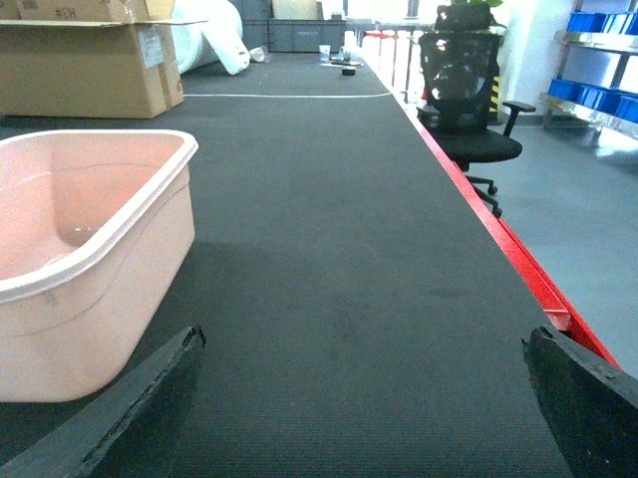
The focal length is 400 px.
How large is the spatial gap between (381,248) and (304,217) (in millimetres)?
145

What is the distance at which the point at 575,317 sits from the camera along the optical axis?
1.415 ft

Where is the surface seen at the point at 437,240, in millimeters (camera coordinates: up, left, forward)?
(10, -161, 574)

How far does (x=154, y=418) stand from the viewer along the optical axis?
0.081 metres

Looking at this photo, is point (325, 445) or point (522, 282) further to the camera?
point (522, 282)

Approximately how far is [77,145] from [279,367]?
38.2cm

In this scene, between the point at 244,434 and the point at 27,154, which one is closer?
the point at 244,434

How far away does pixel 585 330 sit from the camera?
0.415 meters

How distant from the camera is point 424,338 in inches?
15.84

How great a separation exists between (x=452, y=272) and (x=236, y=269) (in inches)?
10.68

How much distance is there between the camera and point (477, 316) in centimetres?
43.1

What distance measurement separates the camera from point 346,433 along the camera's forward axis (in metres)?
0.316

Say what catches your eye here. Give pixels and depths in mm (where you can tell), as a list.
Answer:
- box [89,248]: 266 mm
- black office chair [470,99]

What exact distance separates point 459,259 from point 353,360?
0.232 meters

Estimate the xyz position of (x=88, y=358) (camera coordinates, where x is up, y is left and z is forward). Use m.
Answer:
(-0.085, 0.182, 0.305)

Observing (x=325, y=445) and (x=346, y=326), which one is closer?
(x=325, y=445)

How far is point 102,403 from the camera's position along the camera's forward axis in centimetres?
7.5

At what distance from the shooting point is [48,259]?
0.513 m
